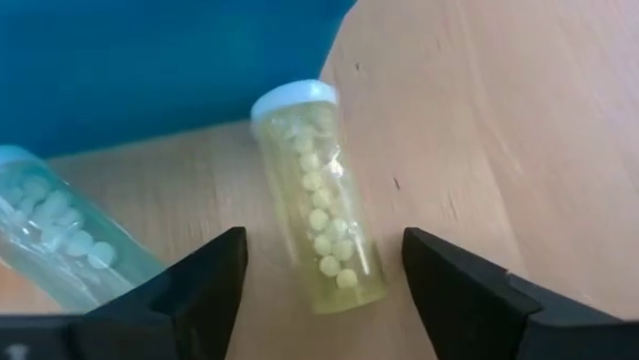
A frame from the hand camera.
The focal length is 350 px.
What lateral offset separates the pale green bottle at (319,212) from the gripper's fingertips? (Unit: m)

0.004 m left.

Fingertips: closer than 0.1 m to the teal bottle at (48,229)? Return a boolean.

True

